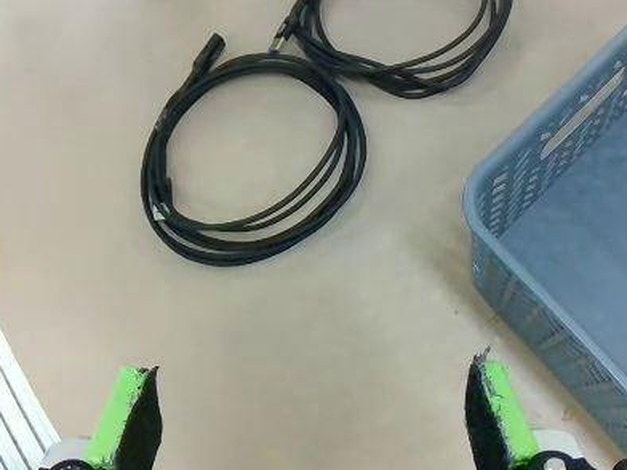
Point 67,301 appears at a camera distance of 417 mm.
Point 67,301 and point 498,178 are 325 mm apart.
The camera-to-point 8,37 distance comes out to 524 mm.
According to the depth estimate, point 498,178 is 268 mm from the camera.
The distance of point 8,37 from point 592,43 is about 557 mm.
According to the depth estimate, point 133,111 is 458 mm from the camera.
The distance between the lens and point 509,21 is 419 mm.
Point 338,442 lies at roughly 351 mm from the camera.
